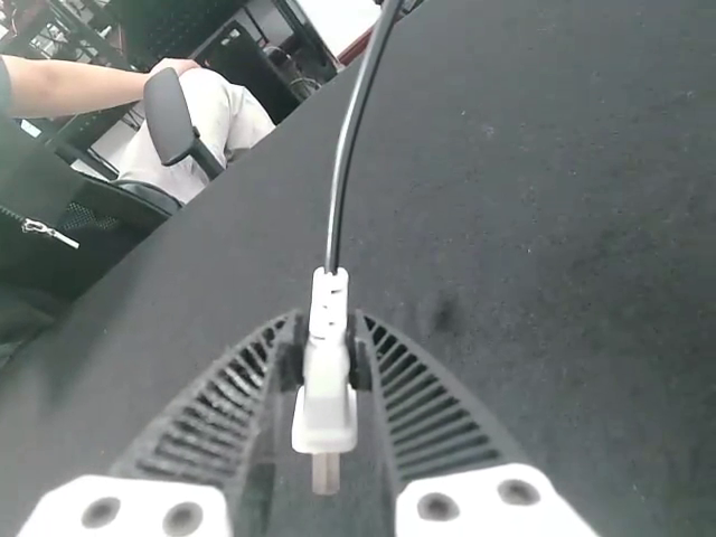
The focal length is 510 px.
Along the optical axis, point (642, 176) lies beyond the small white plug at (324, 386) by 4.0 in.
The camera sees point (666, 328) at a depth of 7.5 in.
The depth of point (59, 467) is 14.0 in.
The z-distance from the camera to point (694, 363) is 7.1 in.
